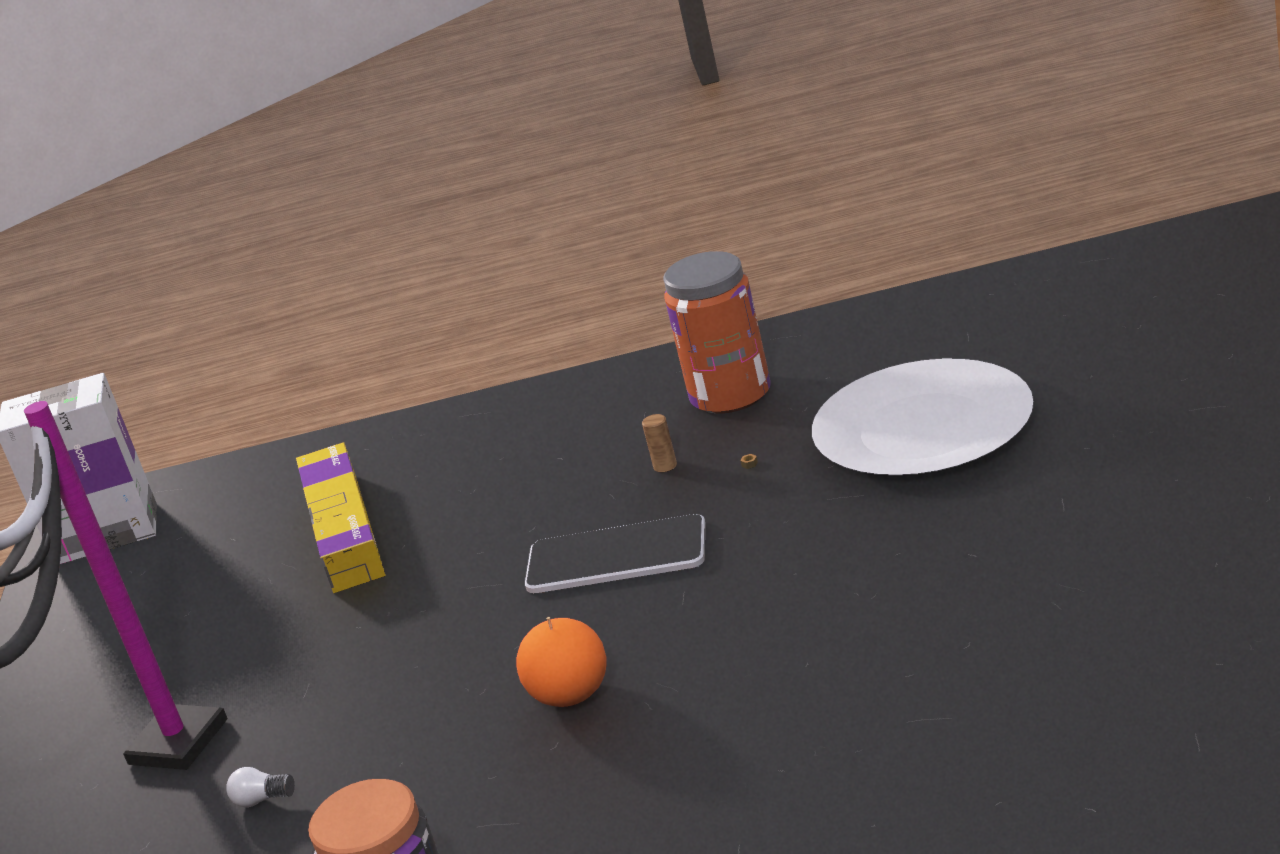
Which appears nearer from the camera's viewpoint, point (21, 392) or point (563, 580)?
point (563, 580)

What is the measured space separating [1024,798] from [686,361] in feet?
2.10

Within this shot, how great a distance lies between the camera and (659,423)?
176.4 centimetres

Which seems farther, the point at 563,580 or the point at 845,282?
the point at 845,282

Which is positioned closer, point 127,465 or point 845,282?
point 127,465

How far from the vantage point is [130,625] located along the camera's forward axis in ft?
5.00

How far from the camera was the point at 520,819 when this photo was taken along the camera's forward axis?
55.70 inches

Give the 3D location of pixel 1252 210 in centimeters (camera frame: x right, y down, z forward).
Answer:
(60.5, -21.4, 197.1)

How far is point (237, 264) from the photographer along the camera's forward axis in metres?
4.26

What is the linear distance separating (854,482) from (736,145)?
8.497 feet

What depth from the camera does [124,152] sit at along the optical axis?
4940mm

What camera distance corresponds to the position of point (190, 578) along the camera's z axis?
1.81 m

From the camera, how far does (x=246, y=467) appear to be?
1978mm

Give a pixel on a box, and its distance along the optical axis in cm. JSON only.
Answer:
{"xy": [92, 458], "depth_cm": 184.8}

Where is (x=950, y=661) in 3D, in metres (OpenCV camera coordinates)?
(0.227, 0.172, 1.461)

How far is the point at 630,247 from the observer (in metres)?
3.88

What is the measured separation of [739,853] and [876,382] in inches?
23.62

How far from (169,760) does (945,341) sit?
80.6 centimetres
